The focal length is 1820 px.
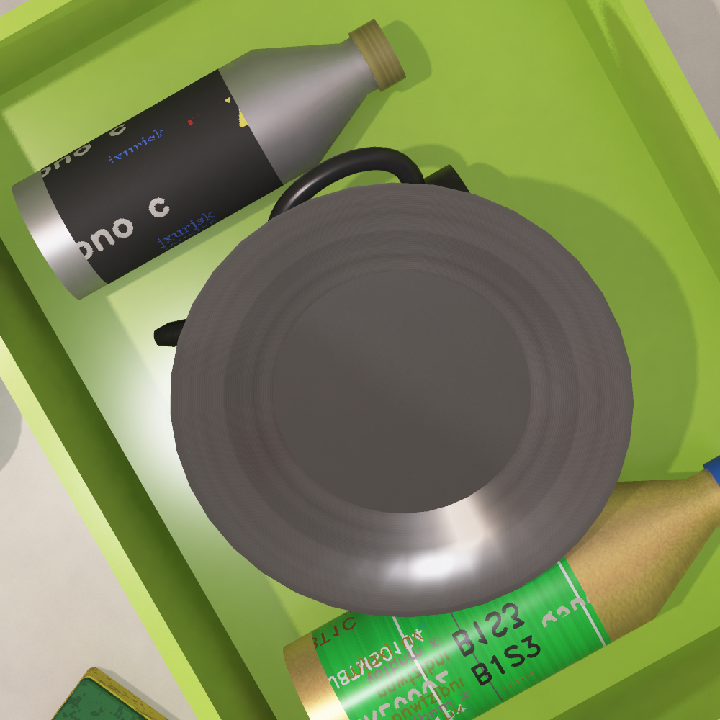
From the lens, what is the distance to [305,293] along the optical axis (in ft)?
2.481

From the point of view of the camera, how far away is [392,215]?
2.408ft

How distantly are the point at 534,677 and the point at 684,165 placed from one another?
234 mm

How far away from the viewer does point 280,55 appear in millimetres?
799

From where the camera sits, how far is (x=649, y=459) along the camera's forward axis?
0.857 metres

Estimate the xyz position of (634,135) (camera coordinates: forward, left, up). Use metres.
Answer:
(0.847, -0.128, 0.105)

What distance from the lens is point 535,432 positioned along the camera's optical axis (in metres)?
0.772

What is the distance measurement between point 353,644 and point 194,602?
77 mm

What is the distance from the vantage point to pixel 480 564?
78.3cm

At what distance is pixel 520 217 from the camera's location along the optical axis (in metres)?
0.726

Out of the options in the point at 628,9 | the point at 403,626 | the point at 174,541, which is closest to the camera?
the point at 628,9

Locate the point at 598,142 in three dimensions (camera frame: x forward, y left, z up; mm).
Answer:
(847, -111, 102)

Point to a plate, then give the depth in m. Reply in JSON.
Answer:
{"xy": [401, 399], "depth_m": 0.772}

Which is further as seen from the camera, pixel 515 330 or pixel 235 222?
pixel 235 222

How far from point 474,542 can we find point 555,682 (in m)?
0.118

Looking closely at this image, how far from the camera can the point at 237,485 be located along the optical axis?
2.549ft

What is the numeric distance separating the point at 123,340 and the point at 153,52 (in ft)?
0.442

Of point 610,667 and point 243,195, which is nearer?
point 243,195
